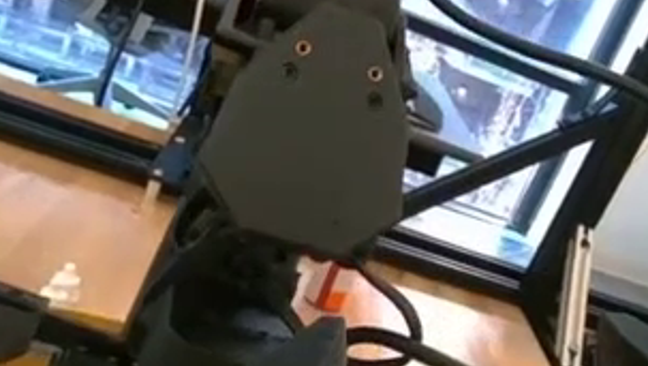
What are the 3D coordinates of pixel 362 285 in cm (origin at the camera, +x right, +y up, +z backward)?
(3.7, -9.7, -64.9)

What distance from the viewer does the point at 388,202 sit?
21.4 cm

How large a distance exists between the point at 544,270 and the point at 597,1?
9.320 ft

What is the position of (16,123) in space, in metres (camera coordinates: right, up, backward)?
(-0.282, 0.054, -0.671)

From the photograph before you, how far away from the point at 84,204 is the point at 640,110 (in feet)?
1.680

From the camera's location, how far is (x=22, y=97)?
734mm

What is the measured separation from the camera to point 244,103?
215 mm

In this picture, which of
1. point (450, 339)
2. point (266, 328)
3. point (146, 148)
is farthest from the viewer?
point (146, 148)

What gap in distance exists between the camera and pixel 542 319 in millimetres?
696

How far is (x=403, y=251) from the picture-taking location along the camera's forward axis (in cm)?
71.0

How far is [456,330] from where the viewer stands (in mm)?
624

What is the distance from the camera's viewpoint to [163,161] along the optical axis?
2.237 ft

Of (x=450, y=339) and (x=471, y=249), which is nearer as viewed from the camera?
(x=450, y=339)

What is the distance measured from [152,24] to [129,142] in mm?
388

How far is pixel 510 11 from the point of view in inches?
125.58

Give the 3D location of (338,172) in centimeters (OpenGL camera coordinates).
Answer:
(0.5, 0.3, -21.4)

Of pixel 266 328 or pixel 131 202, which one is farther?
pixel 131 202

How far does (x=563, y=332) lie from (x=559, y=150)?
7.08 inches

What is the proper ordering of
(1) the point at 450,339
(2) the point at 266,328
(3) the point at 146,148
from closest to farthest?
1. (2) the point at 266,328
2. (1) the point at 450,339
3. (3) the point at 146,148

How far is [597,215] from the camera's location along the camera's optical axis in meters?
0.682

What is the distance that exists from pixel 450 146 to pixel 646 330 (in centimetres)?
92.8

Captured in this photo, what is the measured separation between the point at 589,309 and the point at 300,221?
61.5cm

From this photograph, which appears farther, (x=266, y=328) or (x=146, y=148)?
(x=146, y=148)
